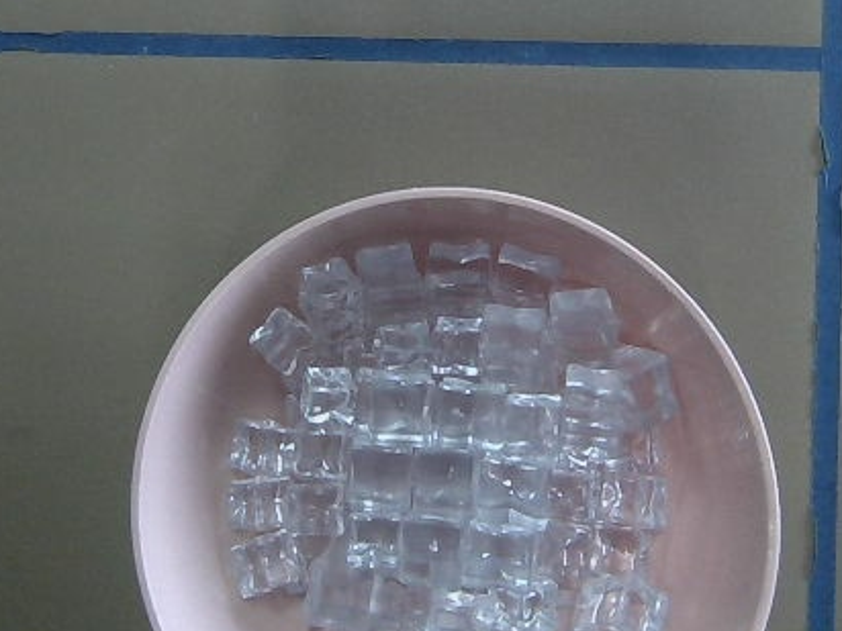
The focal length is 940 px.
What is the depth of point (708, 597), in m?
0.316
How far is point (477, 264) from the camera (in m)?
0.353
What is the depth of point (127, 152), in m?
0.416
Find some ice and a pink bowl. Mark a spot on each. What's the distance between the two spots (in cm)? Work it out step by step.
Ice: pixel (268, 562), depth ≈ 34.9 cm
Pink bowl: pixel (718, 552), depth ≈ 31.8 cm
Offset across the image ≈ 15.7 cm
Depth offset = 34.9 − 31.8 = 3.1 cm
Total distance = √(offset across the image² + depth offset²) = √(15.7² + 3.1²) = 16.0 cm
